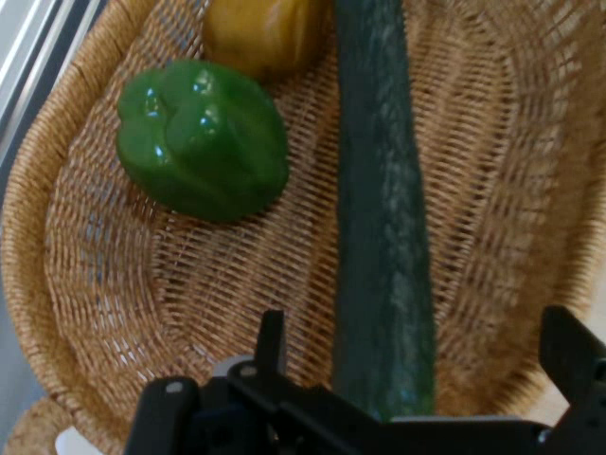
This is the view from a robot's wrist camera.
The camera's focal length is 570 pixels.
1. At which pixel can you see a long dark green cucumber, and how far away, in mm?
<384, 237>, 230mm
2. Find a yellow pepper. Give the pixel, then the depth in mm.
<260, 33>, 310mm
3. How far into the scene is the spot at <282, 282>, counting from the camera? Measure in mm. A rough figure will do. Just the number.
310
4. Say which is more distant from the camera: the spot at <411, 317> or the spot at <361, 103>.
spot at <361, 103>
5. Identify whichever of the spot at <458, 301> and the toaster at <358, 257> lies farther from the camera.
Not in frame.
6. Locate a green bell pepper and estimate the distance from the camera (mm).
<204, 141>, 257mm
